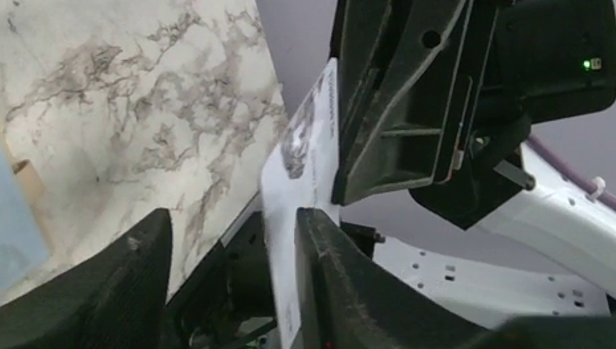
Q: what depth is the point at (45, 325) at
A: 7.1 cm
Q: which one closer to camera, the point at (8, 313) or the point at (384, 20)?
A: the point at (8, 313)
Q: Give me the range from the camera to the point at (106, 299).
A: 8.5 cm
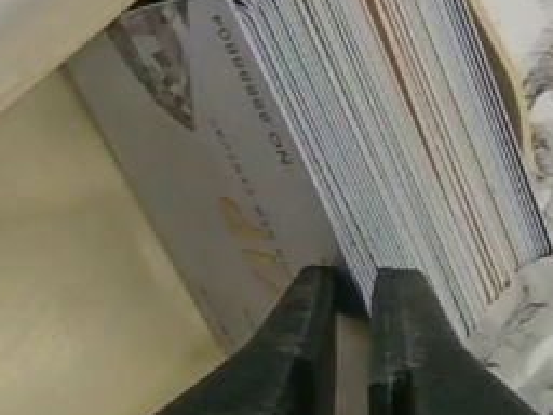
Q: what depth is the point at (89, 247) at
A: 20.5 cm
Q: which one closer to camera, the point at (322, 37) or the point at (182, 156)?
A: the point at (322, 37)
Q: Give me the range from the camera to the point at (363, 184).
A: 16.4 cm
